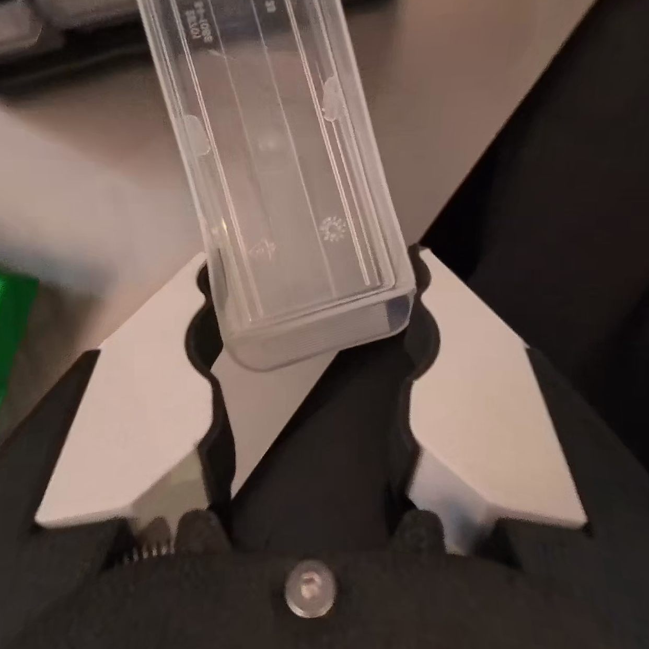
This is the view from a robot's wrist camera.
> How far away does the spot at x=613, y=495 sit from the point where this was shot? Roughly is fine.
7 cm
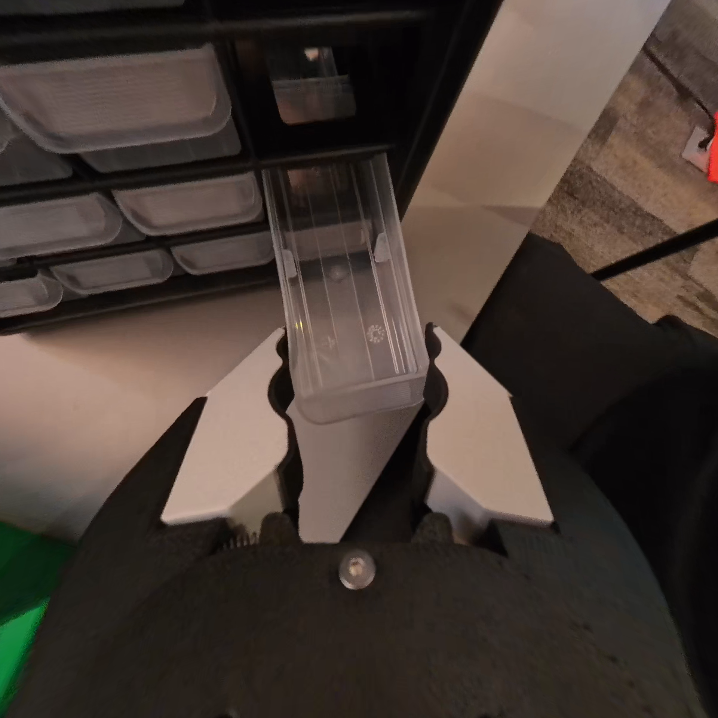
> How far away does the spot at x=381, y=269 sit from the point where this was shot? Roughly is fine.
14 cm
